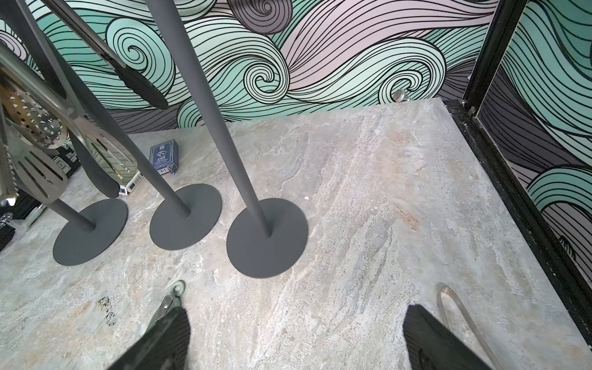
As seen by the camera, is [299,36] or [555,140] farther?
[299,36]

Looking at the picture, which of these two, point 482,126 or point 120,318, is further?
point 482,126

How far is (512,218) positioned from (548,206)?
2.14 inches

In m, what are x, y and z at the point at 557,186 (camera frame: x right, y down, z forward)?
(0.390, 0.001, 0.369)

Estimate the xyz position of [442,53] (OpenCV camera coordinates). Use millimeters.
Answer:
(313, -262, 523)

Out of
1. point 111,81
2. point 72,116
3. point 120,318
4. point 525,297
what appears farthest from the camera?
point 111,81

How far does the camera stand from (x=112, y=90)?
62.7 centimetres

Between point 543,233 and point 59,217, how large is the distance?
88.9 cm

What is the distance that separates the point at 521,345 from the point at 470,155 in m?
0.302

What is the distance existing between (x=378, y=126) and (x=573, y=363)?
17.04 inches

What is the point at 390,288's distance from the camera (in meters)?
0.344

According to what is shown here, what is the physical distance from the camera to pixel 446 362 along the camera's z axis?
7.3 centimetres

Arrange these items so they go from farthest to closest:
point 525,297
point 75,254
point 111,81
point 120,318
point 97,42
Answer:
point 111,81, point 75,254, point 120,318, point 525,297, point 97,42

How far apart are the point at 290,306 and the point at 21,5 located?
407mm

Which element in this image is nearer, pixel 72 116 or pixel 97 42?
pixel 72 116

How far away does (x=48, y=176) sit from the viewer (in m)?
0.282

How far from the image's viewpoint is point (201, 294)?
36.8 centimetres

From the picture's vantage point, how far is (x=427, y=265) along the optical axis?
35.8 centimetres

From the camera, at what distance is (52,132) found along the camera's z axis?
25.2 centimetres

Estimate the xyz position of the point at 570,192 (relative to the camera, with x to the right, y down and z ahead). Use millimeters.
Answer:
(387, 10, 350)

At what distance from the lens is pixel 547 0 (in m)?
0.367

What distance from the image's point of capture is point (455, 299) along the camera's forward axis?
0.327m

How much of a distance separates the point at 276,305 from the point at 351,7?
518 mm
